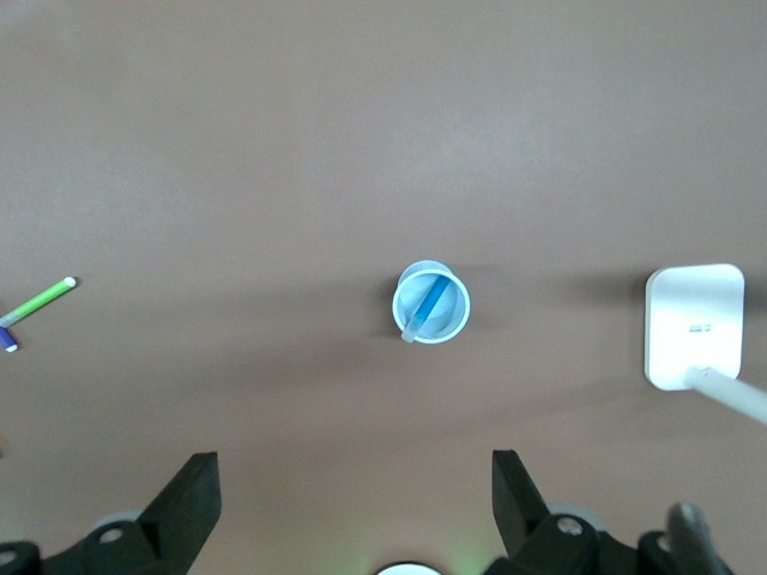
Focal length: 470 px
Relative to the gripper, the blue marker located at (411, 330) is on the right.
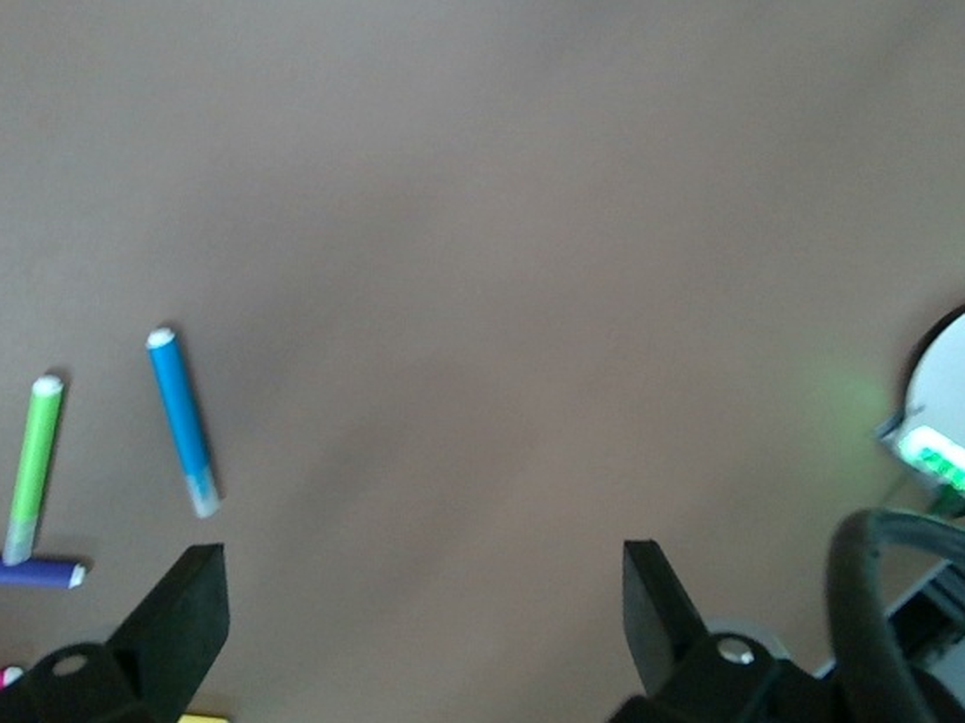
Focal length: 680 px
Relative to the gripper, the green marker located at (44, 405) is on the left.
